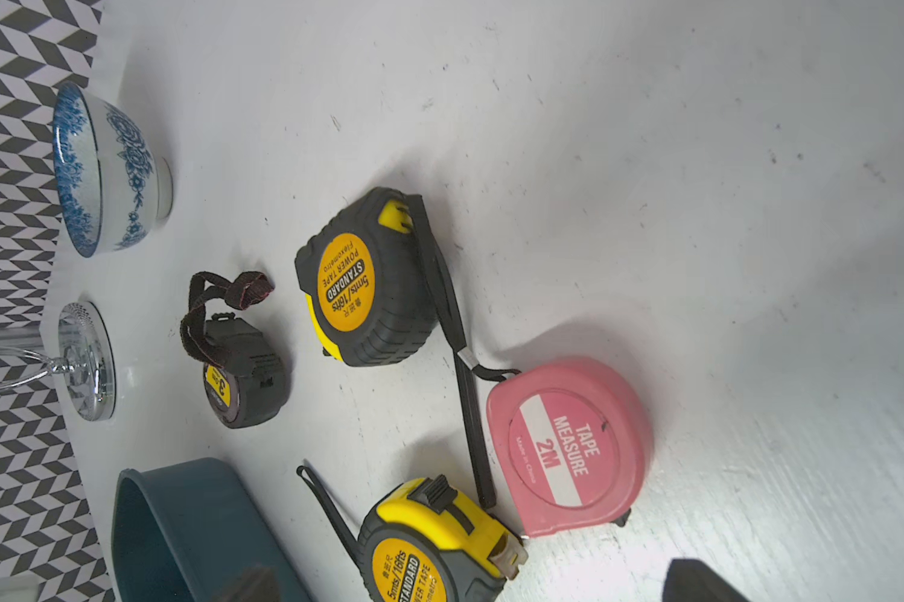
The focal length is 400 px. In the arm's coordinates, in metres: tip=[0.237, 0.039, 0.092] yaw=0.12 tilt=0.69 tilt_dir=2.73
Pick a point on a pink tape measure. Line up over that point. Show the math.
Pink tape measure: at (566, 447)
Where the gripper would land: (560, 475)
Offset right in the picture ~ 0.001 m
Offset up in the picture ~ 0.011 m
Picture right, in the arm's axes = (cos(yaw), sin(yaw)) = (cos(0.12), sin(0.12)) = (0.993, 0.120)
Picture up, in the arm's axes = (-sin(yaw), cos(yaw)) = (-0.120, 0.993)
Move = offset right * picture right + offset up * picture up = 0.001 * (0.993, 0.120) + 0.011 * (-0.120, 0.993) = (0.000, 0.011) m
Goal = tip + move = (0.237, 0.039) + (0.000, 0.011) = (0.237, 0.050) m
Length of the move = sqrt(0.000**2 + 0.011**2) = 0.011 m
Lined up before moving (within 0.02 m)? 0.011 < 0.02, so yes
